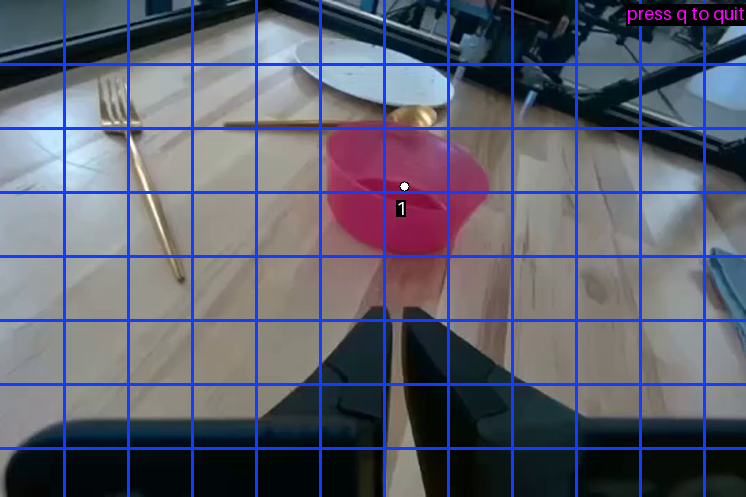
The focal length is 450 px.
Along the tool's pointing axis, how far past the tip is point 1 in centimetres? 27.7 centimeters
